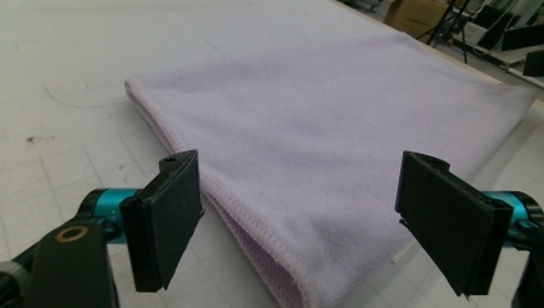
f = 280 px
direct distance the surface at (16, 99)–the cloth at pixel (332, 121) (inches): 8.1
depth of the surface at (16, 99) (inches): 6.8
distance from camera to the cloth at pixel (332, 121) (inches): 8.0
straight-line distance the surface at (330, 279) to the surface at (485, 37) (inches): 135.7
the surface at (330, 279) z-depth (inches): 3.7
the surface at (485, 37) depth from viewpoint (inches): 103.9
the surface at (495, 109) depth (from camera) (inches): 11.1
